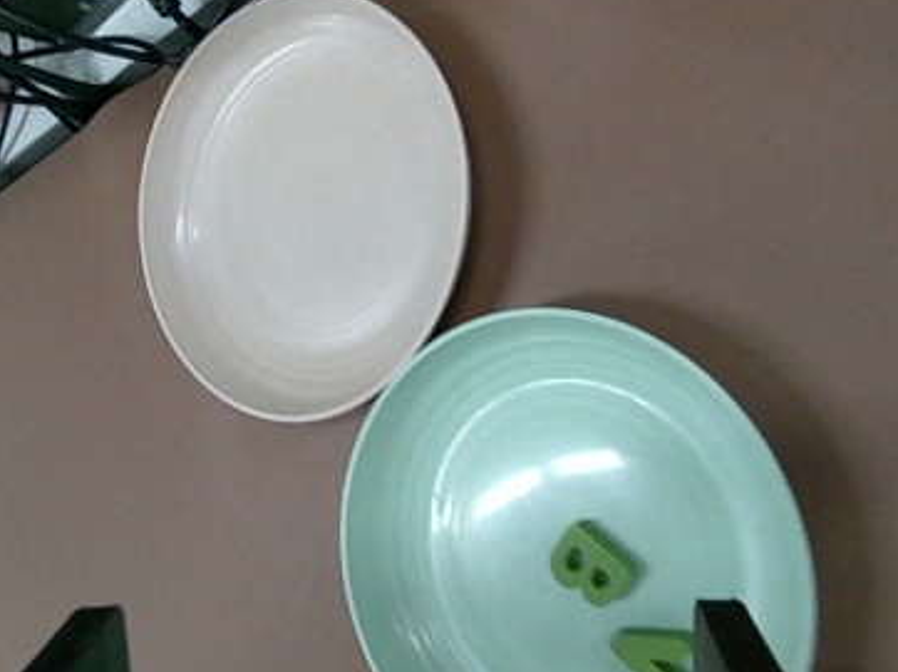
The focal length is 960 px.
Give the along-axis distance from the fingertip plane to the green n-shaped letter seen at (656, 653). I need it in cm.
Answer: The green n-shaped letter seen at (656, 653): 18.2 cm.
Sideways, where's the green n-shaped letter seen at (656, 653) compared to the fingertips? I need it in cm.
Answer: Just about 8.0 cm to the right.
